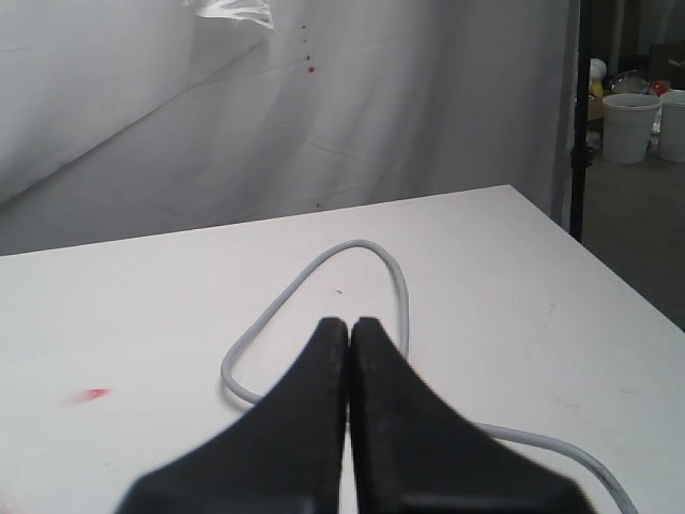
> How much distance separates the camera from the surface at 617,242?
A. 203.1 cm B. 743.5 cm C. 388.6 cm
A.
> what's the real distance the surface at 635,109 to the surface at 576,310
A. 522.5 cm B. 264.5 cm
B.
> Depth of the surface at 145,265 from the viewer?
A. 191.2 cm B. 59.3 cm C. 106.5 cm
B.
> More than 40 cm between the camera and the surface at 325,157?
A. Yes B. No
A.
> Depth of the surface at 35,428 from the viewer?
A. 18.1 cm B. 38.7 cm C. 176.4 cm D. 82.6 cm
B.
